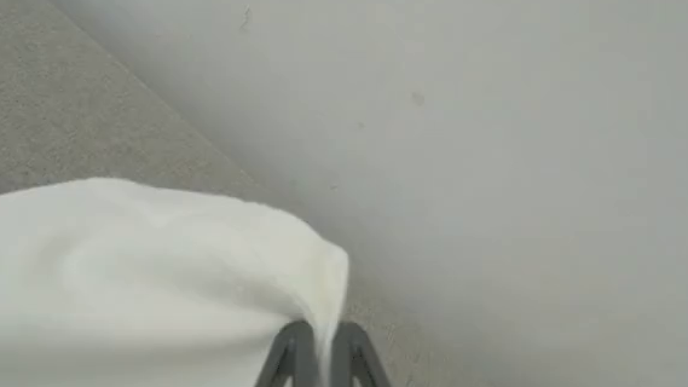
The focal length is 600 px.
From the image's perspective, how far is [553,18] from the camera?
32.2 centimetres

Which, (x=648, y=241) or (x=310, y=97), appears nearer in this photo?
(x=648, y=241)

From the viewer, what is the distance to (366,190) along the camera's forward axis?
0.447 metres

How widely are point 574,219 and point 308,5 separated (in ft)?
0.700

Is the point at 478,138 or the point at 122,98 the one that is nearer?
the point at 122,98

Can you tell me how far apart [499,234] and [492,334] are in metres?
0.102

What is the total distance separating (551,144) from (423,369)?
0.152 metres

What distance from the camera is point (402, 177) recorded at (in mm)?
426

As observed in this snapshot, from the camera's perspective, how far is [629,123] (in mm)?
333

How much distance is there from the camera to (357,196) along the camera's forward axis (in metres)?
0.456

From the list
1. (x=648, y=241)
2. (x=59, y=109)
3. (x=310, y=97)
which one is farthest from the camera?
(x=310, y=97)

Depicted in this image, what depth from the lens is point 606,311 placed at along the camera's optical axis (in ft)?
1.340

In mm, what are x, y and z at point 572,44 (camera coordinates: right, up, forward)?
(118, 77, 324)

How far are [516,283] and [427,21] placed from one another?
0.196 metres

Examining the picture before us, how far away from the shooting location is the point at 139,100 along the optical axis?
32.2 cm

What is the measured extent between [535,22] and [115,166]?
0.744 ft

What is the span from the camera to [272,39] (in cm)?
41.2

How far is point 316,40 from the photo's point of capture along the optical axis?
0.396m

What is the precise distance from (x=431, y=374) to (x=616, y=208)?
151 mm

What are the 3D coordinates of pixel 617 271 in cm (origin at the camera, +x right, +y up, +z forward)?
(17.5, -5.1, 38.7)

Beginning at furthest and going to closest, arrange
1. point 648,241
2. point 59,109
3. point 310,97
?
point 310,97 > point 648,241 > point 59,109

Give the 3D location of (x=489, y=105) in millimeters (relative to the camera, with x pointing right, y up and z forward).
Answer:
(85, 51, 366)

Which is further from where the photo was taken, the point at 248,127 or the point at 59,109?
the point at 248,127
